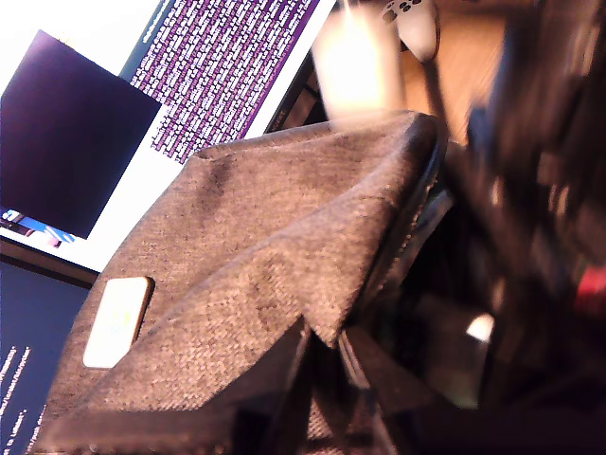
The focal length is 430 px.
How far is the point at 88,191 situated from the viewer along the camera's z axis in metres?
0.482

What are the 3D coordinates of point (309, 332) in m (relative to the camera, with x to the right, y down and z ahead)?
(0.000, 0.027, 0.115)

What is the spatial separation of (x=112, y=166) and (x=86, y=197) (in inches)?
1.77

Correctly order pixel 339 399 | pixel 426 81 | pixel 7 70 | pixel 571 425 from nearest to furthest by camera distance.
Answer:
pixel 571 425, pixel 339 399, pixel 7 70, pixel 426 81

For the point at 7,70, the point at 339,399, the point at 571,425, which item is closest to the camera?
the point at 571,425

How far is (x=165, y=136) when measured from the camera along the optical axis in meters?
0.500

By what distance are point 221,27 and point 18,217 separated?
304 millimetres

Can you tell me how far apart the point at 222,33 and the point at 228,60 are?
29mm

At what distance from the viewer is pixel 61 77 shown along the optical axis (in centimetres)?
44.0

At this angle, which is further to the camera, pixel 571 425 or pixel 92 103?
pixel 92 103

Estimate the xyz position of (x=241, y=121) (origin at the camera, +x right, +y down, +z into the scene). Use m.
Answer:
(-0.084, -0.138, 0.534)

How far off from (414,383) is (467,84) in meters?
0.487

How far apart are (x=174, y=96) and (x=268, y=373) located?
1.523 ft

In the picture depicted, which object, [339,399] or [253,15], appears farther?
[253,15]

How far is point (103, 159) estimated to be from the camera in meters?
0.479

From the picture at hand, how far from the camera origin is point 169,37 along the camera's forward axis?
1.553ft

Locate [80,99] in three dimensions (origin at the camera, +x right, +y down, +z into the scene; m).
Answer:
(-0.241, -0.141, 0.454)

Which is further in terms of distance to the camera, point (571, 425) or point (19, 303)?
point (19, 303)

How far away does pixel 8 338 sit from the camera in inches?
17.50

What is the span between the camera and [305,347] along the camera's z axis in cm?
10.8

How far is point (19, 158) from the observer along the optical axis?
445mm

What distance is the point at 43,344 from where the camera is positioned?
0.463 m

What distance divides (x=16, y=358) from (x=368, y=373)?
0.484m
